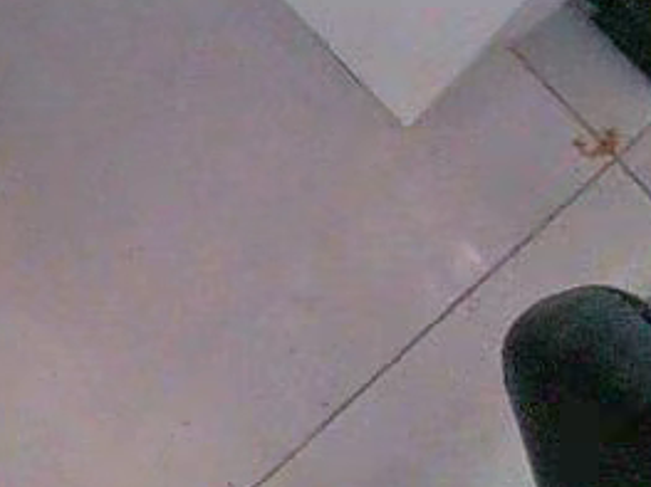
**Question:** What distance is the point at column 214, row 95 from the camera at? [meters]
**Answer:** I'd estimate 0.627m.

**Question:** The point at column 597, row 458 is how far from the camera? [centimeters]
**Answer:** About 9.0cm from the camera.

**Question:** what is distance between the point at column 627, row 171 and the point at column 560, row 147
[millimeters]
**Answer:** Around 43mm.

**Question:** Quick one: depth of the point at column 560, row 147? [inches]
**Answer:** It's 25.4in away.

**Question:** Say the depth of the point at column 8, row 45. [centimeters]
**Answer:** Roughly 61.9cm from the viewpoint.

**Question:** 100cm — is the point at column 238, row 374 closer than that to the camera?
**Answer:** yes

